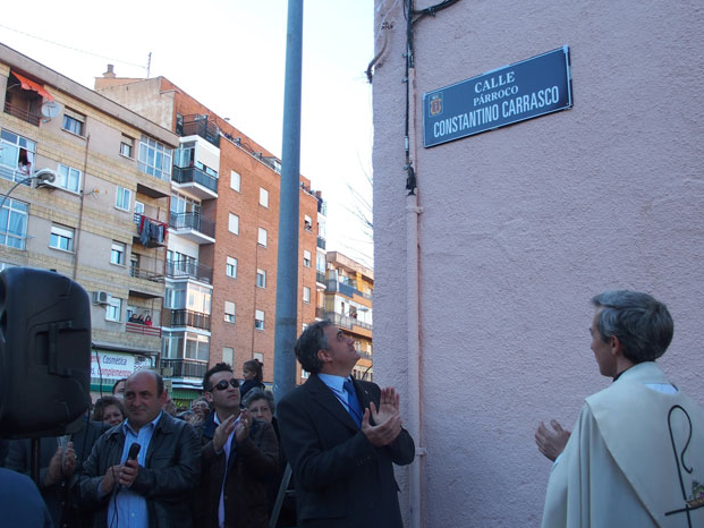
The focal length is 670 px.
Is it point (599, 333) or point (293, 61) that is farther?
point (293, 61)

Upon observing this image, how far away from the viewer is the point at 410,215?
14.4 feet

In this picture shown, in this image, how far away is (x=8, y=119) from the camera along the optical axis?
28.5m

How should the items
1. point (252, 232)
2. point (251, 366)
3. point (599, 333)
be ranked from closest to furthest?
point (599, 333), point (251, 366), point (252, 232)

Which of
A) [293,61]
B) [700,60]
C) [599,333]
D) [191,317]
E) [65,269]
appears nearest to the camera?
[599,333]

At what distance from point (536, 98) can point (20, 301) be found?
3.10 meters

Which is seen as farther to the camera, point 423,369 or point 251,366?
point 251,366

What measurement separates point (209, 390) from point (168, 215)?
111ft

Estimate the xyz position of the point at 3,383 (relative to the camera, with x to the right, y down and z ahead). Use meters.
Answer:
(-1.73, 0.59, 3.38)

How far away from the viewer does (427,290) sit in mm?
4285

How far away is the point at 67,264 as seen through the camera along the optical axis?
30.6m

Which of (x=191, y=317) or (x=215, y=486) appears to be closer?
(x=215, y=486)

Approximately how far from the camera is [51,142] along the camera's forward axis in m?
30.4

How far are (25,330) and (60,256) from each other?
29.4 metres

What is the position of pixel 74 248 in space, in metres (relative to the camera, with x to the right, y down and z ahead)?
(-12.82, -0.71, 31.23)

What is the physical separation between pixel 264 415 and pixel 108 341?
2830 centimetres

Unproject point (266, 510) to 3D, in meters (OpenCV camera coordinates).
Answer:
(-0.57, 1.65, 4.52)

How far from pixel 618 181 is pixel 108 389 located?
3130 cm

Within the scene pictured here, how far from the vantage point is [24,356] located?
3.44 meters

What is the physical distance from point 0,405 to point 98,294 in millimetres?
29979

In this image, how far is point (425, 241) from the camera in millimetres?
4359

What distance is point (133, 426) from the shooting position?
14.6 ft

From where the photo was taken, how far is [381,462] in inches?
138
